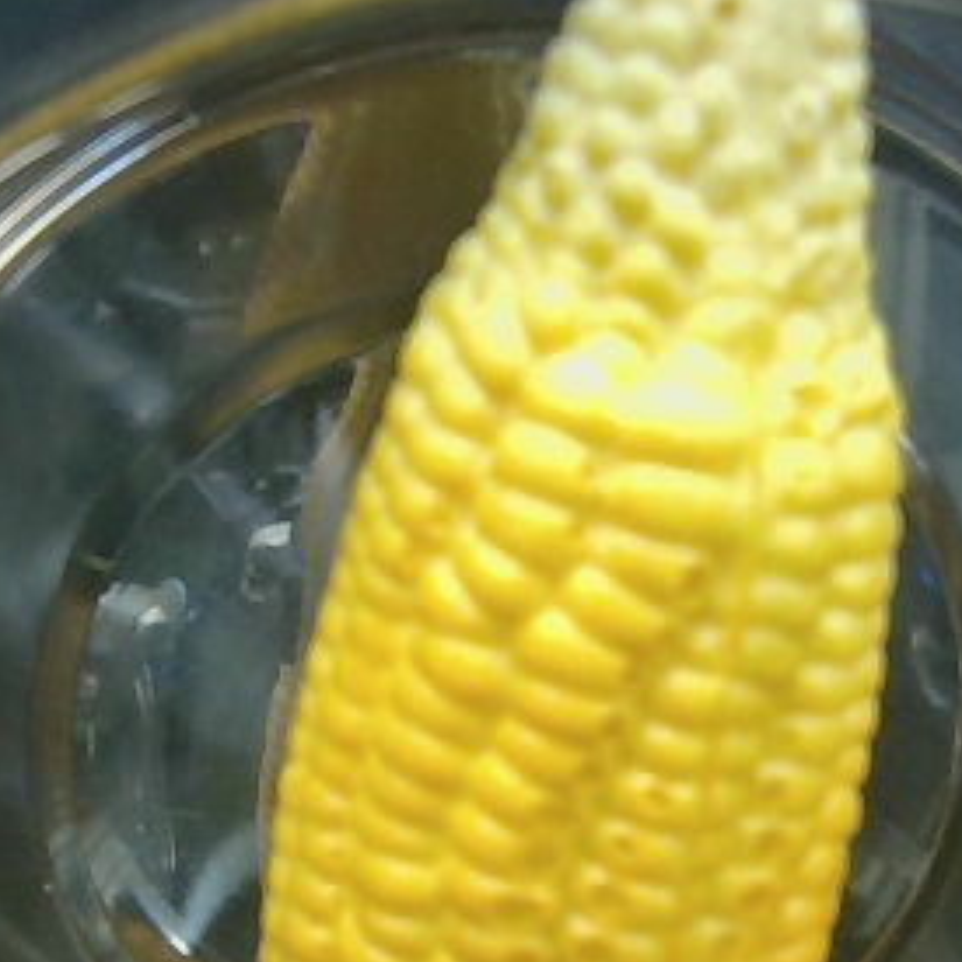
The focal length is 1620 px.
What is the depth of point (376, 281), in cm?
19.7
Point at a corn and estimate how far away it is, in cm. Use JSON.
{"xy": [585, 715], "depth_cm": 10.6}
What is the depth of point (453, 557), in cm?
10.8
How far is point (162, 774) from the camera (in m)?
0.23
